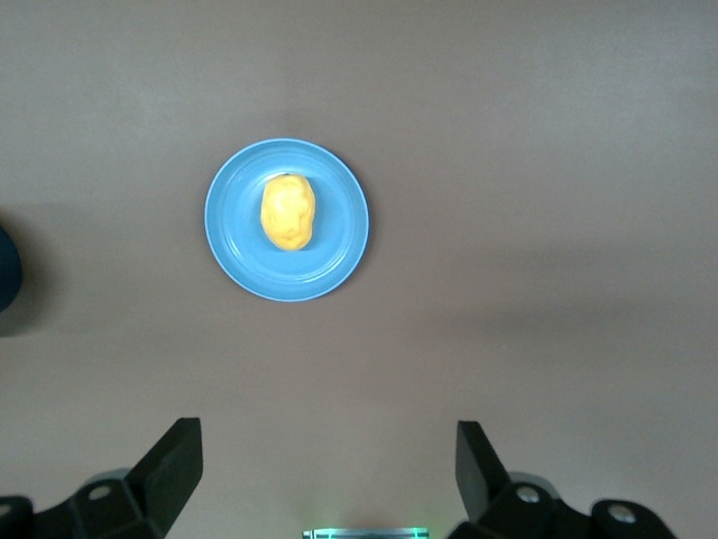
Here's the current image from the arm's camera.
Prompt: how much distance between gripper fingers and the plate near (337,236)
No need to be exact.
Response: 40 cm.

Prompt: how much distance between gripper fingers and the potato near (290,212)
No need to be exact.
Response: 36 cm.

